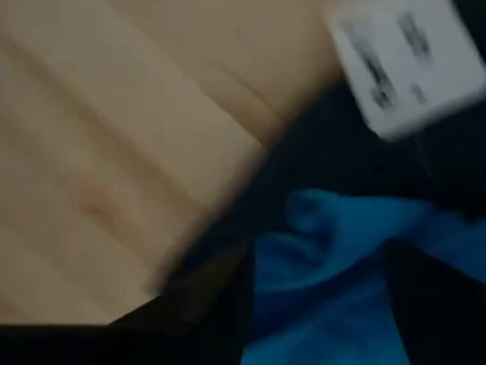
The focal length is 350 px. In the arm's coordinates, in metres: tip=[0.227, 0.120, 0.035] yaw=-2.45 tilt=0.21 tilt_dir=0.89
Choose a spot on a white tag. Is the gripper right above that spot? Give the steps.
White tag: at (385, 20)
Going straight down, the gripper lands at: (336, 190)
Offset right in the picture ≈ 0.014 m
Offset up in the picture ≈ 0.067 m
Picture right, in the arm's axes = (cos(yaw), sin(yaw)) = (cos(-2.45), sin(-2.45)) = (-0.770, -0.638)
Picture up, in the arm's axes = (-sin(yaw), cos(yaw)) = (0.638, -0.770)
Move = offset right * picture right + offset up * picture up = 0.014 * (-0.770, -0.638) + 0.067 * (0.638, -0.770) = (0.032, -0.061) m
Target = tip + move = (0.227, 0.120) + (0.032, -0.061) = (0.259, 0.059) m
Distance to move = sqrt(0.032^2 + (-0.061)^2) = 0.069 m
Lined up (within 0.02 m)? 0.069 >= 0.02, so no
